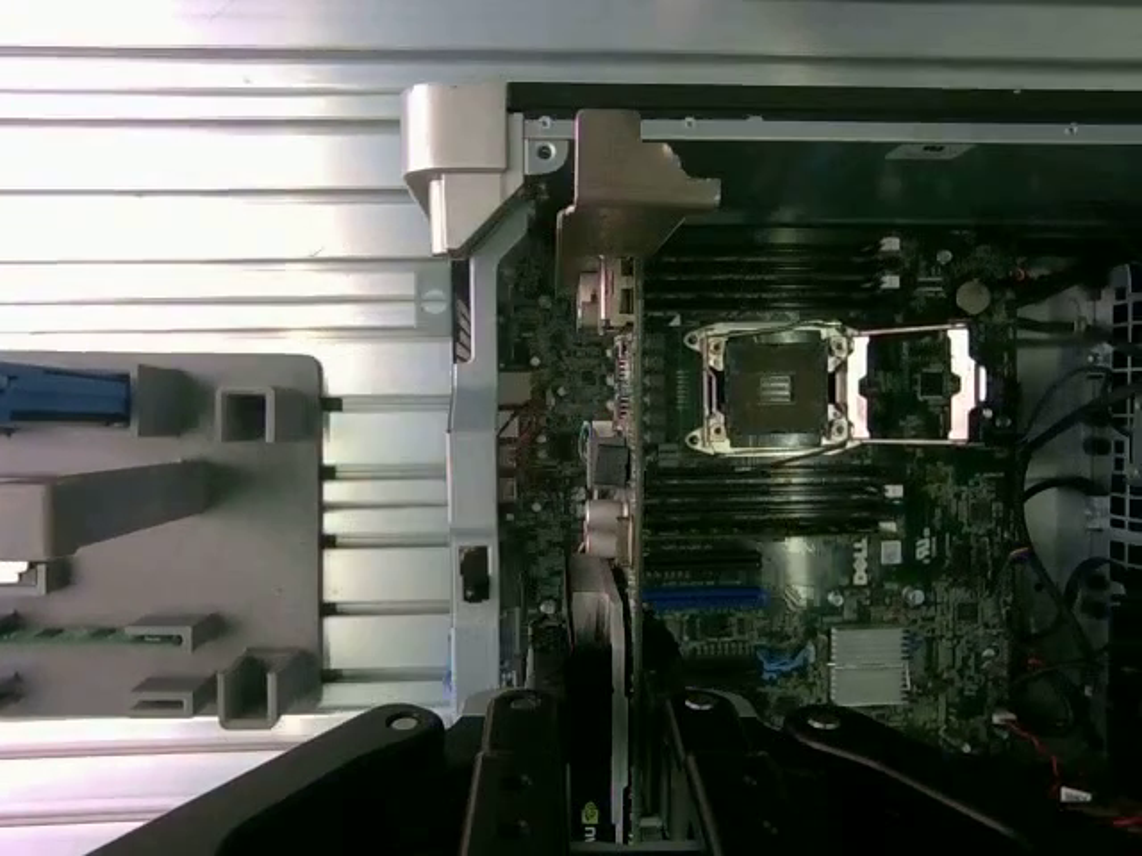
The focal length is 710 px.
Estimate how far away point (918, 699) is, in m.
0.41
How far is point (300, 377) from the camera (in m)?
0.40
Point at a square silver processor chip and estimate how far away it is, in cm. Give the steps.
Pixel: (866, 655)
Edge pixels: (830, 668), (907, 665)
Size in the image = √((907 − 830)² + (668 − 665)²) = 77 px
Actual size ≈ 4.5 cm
Depth = focal length × actual size ÷ size in the image = 710 × 4.5 ÷ 77 = 41.5 cm
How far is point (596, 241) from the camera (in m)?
0.14
